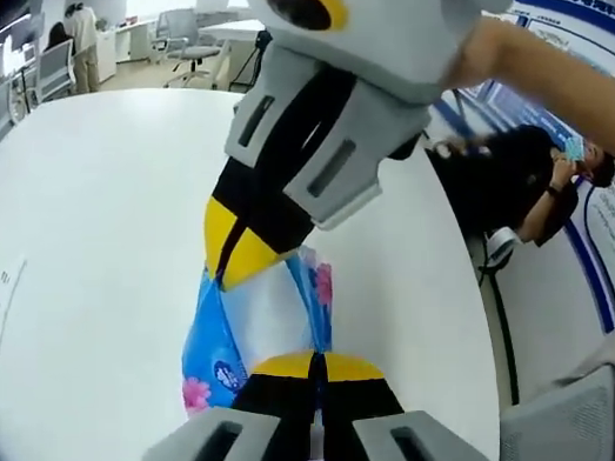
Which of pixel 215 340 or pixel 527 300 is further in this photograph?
pixel 527 300

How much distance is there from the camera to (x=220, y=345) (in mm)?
117

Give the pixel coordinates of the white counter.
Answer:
(86, 260)

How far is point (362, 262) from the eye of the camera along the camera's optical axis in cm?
25.1

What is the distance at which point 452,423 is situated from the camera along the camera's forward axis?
0.152 metres

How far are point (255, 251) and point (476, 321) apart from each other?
0.899 feet

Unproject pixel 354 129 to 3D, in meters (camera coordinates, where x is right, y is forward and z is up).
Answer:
(0.018, 0.089, 0.039)

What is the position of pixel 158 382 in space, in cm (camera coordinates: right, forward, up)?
(-11.5, 13.6, -11.3)

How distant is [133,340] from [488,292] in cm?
175.3

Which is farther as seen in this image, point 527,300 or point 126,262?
point 527,300

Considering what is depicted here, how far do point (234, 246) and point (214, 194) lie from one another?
0.092 ft

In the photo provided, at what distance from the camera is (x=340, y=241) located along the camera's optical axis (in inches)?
10.30

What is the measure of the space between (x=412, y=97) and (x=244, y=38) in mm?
1822

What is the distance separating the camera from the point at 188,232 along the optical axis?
0.226 meters

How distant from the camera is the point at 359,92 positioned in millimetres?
84

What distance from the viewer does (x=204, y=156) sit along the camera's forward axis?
0.300 metres

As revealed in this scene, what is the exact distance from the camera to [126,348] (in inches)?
5.63
